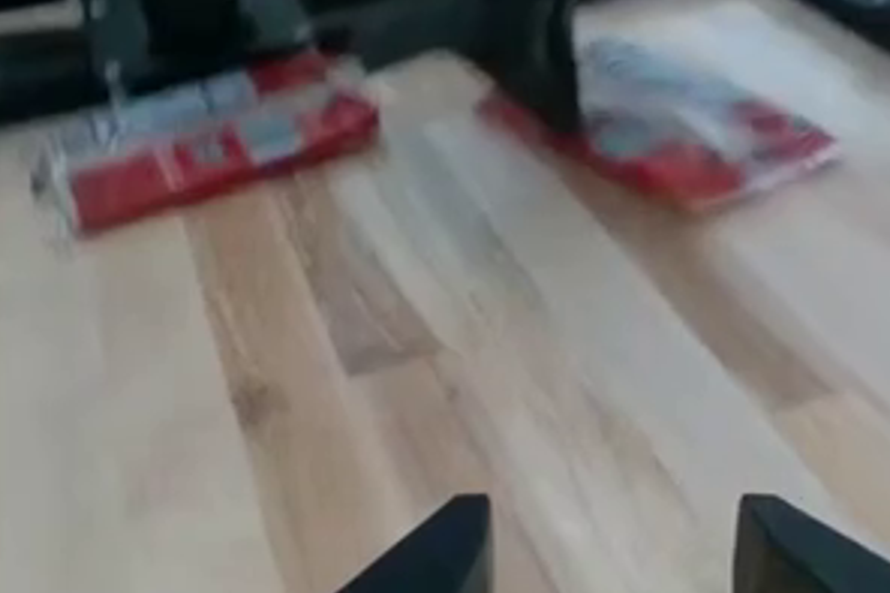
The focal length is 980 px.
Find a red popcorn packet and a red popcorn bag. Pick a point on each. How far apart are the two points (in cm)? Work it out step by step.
Red popcorn packet: pixel (687, 136), depth ~ 50.0 cm
Red popcorn bag: pixel (281, 115), depth ~ 51.3 cm
Gap in the image plane ~ 21.2 cm
Depth gap = 51.3 - 50.0 = 1.3 cm
Total distance = sqrt(gap in the image plane**2 + depth gap**2) = sqrt(21.2**2 + 1.3**2) = 21.2 cm
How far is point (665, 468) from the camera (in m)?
0.336
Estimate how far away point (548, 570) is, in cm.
30.6
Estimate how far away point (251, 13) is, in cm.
58.0
